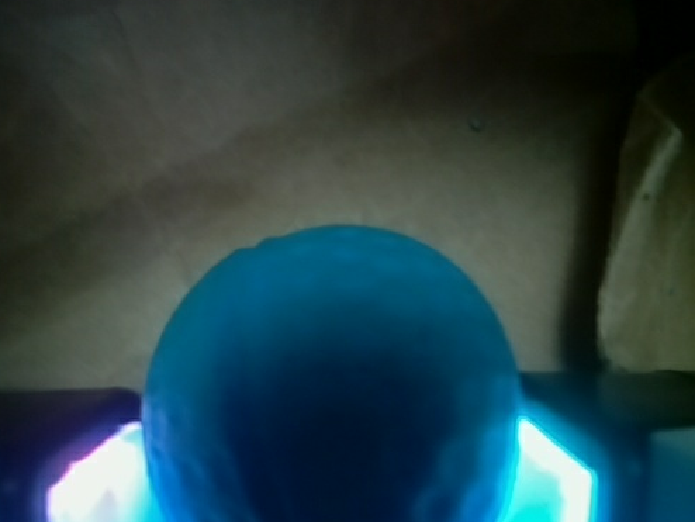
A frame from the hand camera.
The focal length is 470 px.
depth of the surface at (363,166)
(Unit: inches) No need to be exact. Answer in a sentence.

The surface at (363,166) appears at a camera distance of 3 inches.

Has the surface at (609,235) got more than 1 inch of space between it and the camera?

yes

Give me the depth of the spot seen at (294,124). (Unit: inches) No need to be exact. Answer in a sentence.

The image puts the spot seen at (294,124) at a depth of 3 inches.

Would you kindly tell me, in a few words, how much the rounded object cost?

Sorry, the photo can't show that.

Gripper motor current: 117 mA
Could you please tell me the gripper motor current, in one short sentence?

The gripper motor current is 117 mA.

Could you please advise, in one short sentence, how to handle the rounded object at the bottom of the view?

Grip it gently and evenly on opposite sides, so that its curved surface doesn't slip.

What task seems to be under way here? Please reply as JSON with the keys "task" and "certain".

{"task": "possibly picking up or placing a rounded object", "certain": false}

